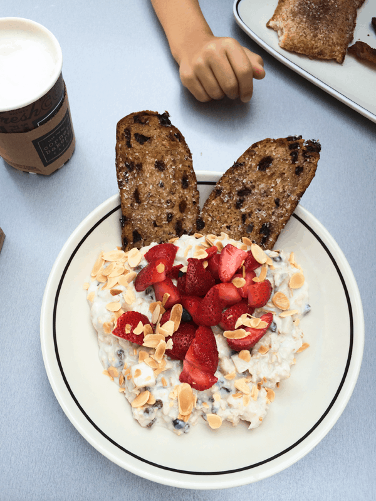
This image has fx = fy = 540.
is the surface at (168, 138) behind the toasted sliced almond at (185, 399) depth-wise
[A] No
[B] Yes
[B]

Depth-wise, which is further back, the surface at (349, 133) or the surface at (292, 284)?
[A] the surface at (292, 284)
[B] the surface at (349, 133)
[B]

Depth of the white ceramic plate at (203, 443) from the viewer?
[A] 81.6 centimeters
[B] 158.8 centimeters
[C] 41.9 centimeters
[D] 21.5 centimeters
[C]

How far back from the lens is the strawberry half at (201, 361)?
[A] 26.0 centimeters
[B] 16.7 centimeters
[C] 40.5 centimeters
[C]

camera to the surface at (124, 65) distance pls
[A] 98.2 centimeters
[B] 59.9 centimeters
[B]

